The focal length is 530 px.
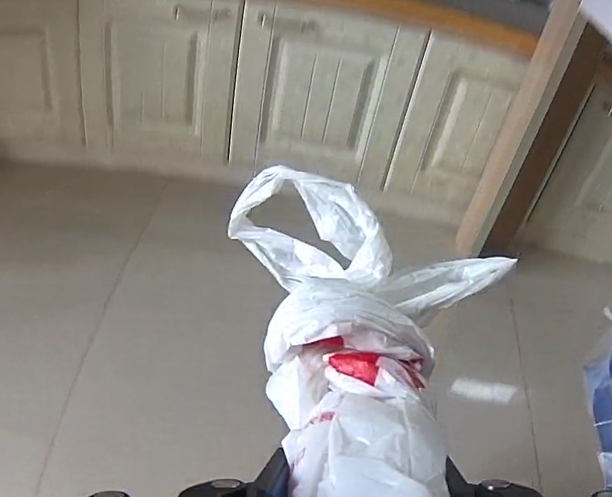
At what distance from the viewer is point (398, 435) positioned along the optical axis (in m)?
0.119

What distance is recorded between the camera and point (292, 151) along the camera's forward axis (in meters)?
1.141

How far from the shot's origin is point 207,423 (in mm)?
780

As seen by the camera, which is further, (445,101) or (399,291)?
(445,101)

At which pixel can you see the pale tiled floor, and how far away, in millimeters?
(6, 331), 850 millimeters

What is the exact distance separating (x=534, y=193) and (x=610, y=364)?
36.65 inches

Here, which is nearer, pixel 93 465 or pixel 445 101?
pixel 93 465

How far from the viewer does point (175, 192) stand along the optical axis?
1.183 meters

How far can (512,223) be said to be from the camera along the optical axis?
110.9 cm

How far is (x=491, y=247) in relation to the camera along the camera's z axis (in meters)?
1.146

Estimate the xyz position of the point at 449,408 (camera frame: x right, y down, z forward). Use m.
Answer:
(0.243, 0.270, 0.852)

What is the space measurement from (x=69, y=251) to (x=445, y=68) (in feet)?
2.681

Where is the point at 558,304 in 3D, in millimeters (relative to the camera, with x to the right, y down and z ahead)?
(558, 113, 1087)

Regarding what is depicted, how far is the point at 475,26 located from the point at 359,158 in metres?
0.382

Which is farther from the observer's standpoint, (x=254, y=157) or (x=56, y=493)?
(x=254, y=157)

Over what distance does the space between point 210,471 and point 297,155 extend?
0.686 meters

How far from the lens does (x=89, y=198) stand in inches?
44.79

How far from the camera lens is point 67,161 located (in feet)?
3.970

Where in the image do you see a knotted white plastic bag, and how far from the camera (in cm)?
(363,424), 12.1 cm
